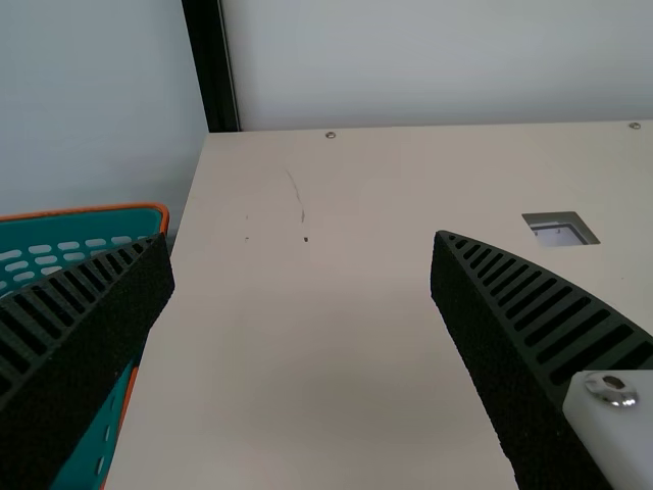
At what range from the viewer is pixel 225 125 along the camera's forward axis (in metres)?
0.553

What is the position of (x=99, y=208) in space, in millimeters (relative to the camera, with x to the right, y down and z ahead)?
(-289, -38, 503)

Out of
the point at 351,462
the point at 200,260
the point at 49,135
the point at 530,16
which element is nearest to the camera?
the point at 351,462

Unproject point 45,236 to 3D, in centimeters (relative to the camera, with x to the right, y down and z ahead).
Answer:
(-35.9, -0.3, 50.3)

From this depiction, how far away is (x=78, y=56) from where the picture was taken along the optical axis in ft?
1.671

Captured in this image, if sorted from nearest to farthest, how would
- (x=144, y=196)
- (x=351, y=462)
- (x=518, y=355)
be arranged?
(x=518, y=355) < (x=351, y=462) < (x=144, y=196)

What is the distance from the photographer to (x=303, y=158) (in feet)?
1.645

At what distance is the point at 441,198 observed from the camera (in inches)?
17.51

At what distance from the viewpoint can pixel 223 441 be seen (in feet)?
0.839

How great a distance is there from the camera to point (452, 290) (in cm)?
11.2

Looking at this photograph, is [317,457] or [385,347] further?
[385,347]

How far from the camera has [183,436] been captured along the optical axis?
0.257 meters

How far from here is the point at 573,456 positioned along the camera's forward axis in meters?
0.063

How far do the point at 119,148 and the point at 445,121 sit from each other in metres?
0.500

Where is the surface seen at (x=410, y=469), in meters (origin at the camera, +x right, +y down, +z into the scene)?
(0.052, 0.143, 0.245)

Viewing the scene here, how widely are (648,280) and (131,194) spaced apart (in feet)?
2.285

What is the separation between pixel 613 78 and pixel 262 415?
2.223 ft

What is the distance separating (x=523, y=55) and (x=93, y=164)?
661 mm

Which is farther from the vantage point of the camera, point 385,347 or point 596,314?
point 385,347

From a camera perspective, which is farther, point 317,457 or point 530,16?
point 530,16

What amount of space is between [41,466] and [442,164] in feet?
1.580

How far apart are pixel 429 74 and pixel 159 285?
54.5cm

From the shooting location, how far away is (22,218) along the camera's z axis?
48.8cm
